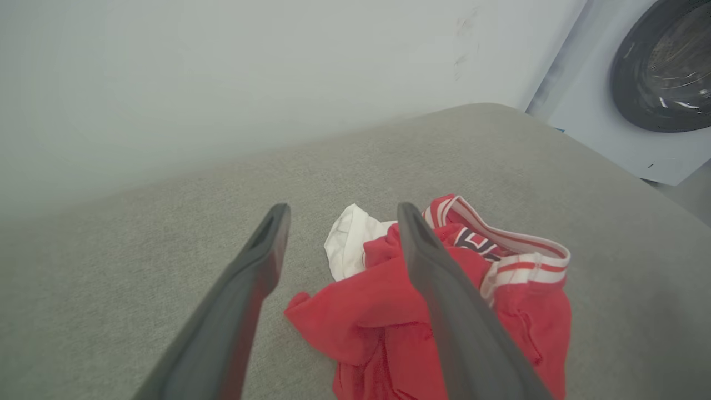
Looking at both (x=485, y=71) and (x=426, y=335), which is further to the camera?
(x=485, y=71)

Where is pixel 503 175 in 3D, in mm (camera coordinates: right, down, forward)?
(214, -22, 381)

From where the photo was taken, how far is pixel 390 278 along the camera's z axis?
0.166m

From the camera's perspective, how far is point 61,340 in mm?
189

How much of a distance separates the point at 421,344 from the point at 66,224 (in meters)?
0.366

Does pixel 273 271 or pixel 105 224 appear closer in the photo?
pixel 273 271

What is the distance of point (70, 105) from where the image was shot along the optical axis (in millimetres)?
366

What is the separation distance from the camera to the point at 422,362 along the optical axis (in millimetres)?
158

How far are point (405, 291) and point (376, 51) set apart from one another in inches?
21.23

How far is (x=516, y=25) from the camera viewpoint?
0.733 metres

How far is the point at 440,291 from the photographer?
0.070 meters

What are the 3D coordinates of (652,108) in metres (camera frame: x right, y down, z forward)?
(0.984, -0.272, 0.829)

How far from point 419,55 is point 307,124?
30.9 cm

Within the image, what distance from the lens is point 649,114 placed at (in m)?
0.842

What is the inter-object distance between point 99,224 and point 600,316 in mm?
512

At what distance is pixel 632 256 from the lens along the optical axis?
0.307 metres

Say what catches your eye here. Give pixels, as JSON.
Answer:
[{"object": "washing machine", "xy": [664, 66]}]

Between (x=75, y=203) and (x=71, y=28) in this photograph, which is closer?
(x=71, y=28)
